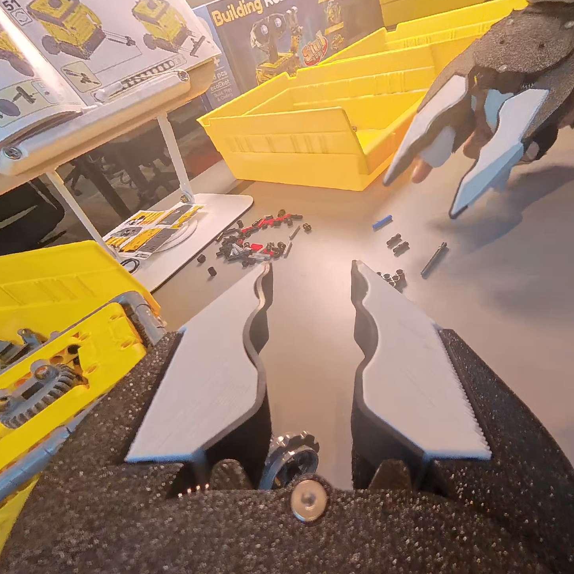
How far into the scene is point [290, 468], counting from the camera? 6.3 in
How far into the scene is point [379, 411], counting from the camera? 2.7 in
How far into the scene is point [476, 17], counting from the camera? 20.4 in
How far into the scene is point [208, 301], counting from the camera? 13.4 in
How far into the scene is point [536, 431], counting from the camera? 2.4 in
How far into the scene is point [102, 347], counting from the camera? 6.0 in
